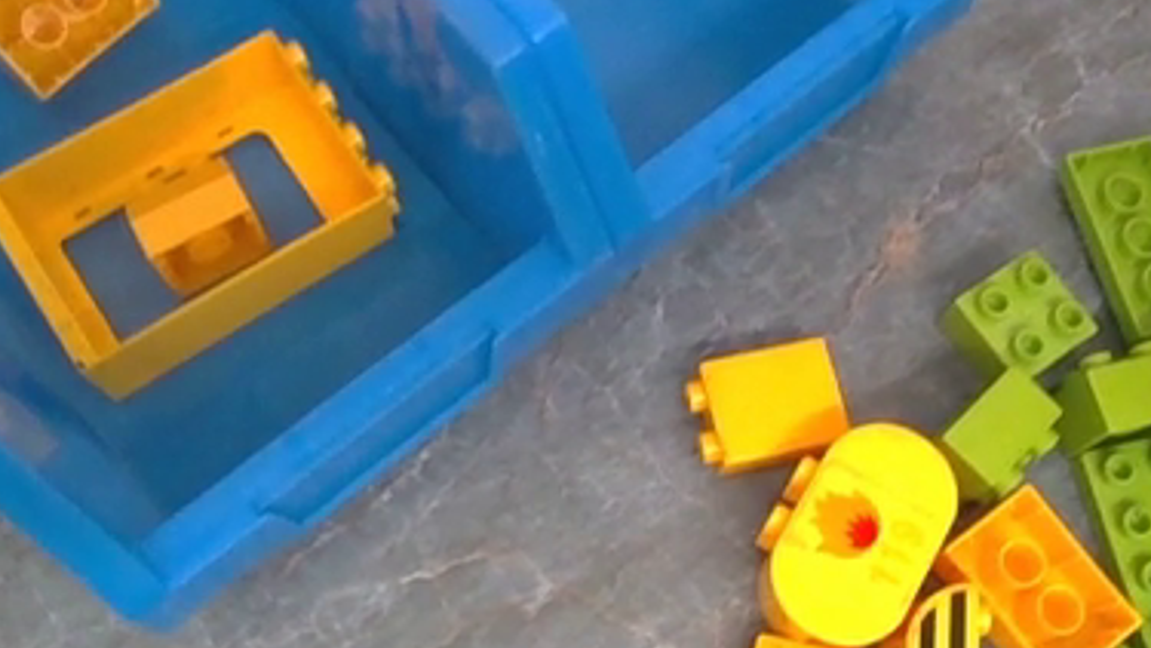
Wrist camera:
**A horizontal line sweeps down the photo from the top edge. Which of the orange brick located at (1060, 606) or the square green brick located at (1017, 320) does it touch first?**
The square green brick.

**Bucketing x into two bins where bin 0 is the left half, which does the square green brick located at (1017, 320) fall in, column 0 or column 1?**
Column 1.

